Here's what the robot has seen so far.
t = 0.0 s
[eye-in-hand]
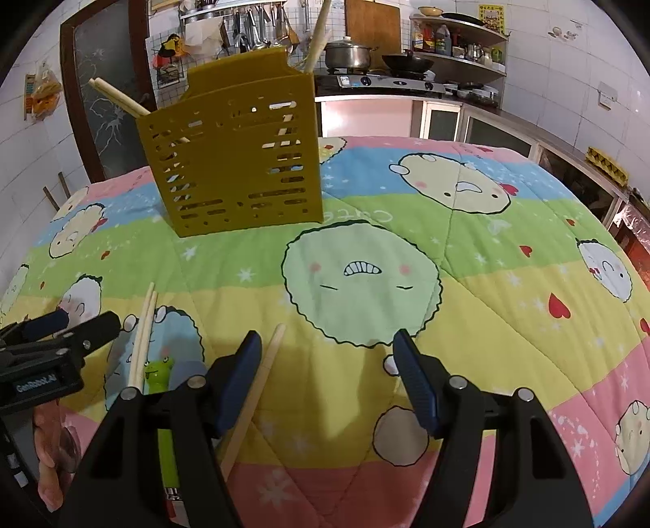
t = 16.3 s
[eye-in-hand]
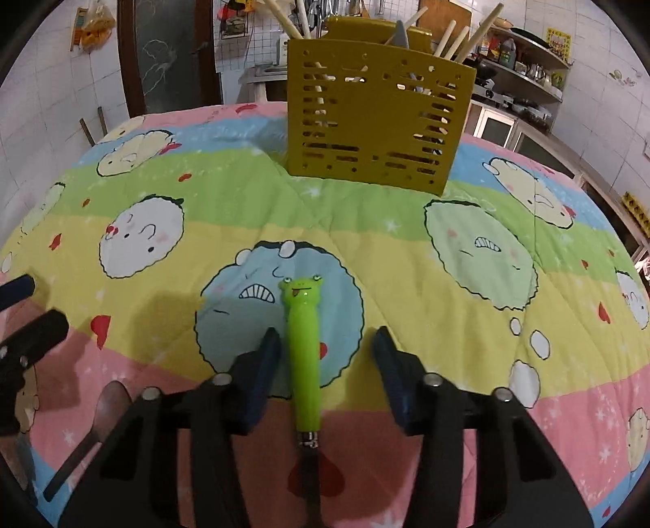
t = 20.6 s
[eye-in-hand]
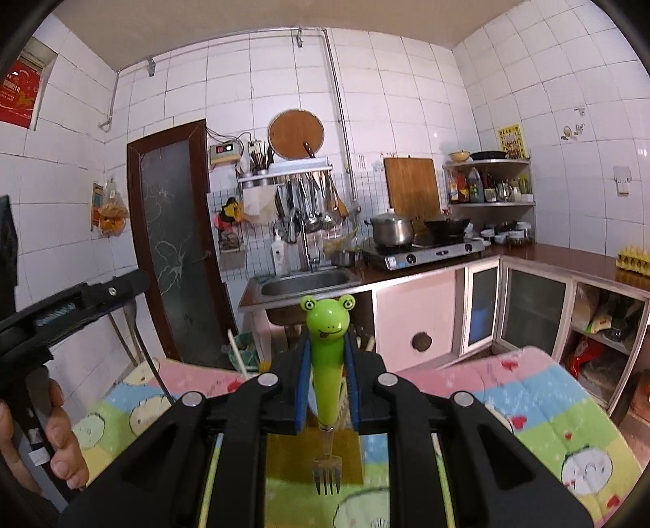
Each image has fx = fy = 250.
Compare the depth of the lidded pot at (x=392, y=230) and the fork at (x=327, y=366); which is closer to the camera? fork
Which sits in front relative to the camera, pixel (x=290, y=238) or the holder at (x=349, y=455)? holder at (x=349, y=455)
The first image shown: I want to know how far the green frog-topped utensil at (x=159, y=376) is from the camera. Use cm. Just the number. 12
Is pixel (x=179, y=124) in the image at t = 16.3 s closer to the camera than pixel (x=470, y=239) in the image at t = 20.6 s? yes
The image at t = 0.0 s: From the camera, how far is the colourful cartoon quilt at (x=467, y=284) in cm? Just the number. 16
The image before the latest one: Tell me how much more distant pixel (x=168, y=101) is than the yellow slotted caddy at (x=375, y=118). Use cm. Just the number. 90
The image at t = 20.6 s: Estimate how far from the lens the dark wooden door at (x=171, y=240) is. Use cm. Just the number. 146
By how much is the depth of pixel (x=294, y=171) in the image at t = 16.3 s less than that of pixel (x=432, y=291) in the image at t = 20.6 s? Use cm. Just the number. 107
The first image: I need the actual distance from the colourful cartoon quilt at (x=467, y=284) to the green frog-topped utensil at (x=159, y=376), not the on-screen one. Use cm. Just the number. 22
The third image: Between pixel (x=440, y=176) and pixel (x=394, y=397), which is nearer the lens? pixel (x=394, y=397)
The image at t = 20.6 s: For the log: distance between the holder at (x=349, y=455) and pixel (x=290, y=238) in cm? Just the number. 138
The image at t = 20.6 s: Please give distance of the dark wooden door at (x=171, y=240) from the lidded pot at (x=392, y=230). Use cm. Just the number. 141
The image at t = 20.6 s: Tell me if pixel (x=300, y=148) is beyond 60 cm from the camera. yes
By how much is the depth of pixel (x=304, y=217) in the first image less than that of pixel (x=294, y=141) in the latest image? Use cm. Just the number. 125
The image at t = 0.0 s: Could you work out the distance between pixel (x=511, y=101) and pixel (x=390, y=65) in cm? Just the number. 98
